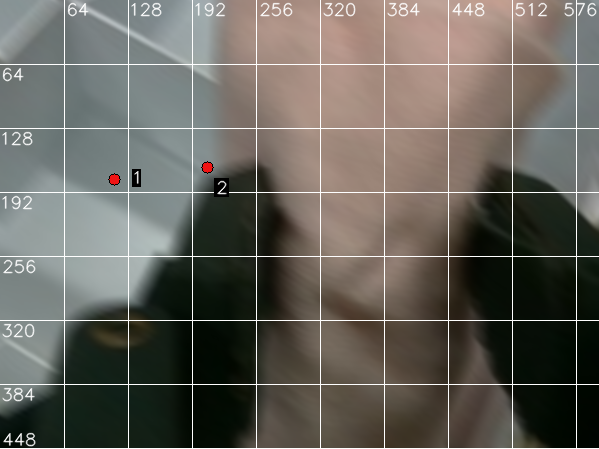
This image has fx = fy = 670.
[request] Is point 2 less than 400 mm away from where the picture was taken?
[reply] yep
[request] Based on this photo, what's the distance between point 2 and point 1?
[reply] 27 mm
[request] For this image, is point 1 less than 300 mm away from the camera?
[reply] yep
